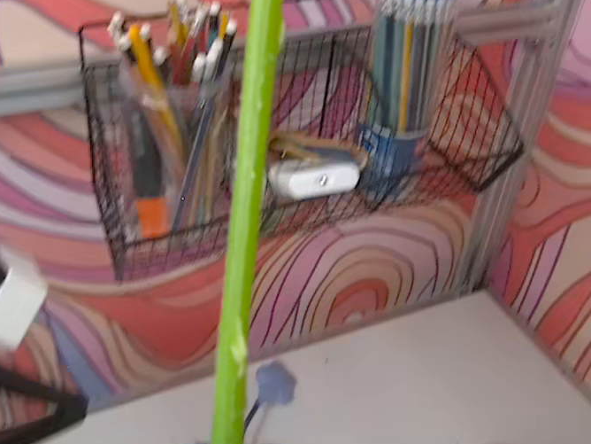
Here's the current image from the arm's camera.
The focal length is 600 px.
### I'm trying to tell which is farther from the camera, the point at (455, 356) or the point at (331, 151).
The more distant is the point at (455, 356).

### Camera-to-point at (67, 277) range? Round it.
It's roughly 25 inches from the lens.

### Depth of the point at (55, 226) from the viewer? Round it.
23 inches.

